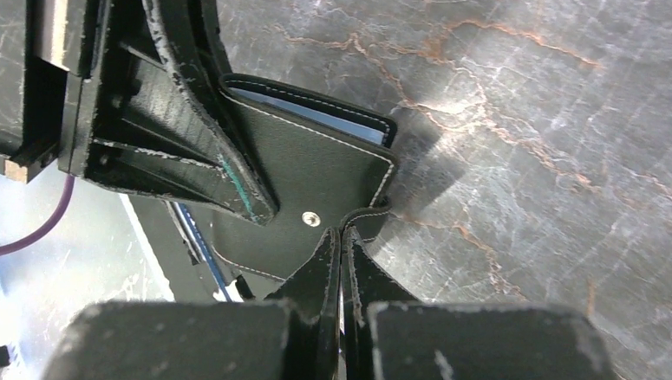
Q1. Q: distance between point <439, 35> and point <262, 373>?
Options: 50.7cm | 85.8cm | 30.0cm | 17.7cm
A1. 17.7cm

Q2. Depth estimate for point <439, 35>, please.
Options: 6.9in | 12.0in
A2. 6.9in

